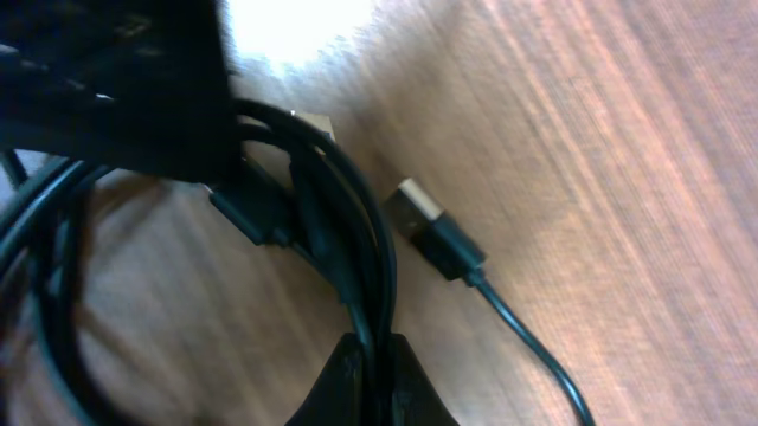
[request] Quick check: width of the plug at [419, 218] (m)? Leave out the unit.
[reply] 0.012
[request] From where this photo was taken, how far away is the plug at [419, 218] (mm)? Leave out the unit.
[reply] 102
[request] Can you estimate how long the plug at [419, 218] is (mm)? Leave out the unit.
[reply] 30
